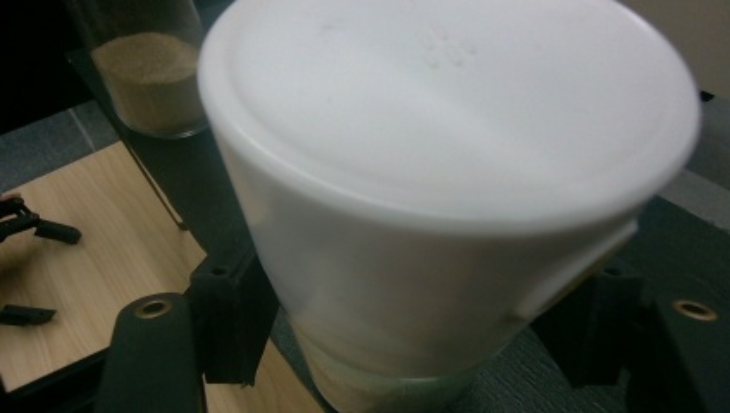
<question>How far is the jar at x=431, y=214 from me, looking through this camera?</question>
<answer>About 4.5 cm.</answer>
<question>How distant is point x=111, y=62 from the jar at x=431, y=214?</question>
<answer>Approximately 20.5 cm.</answer>
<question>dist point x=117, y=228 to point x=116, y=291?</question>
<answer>8.1 cm or so.</answer>
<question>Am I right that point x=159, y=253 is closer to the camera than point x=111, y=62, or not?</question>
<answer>no</answer>
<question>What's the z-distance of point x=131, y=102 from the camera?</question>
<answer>Roughly 19.9 cm.</answer>
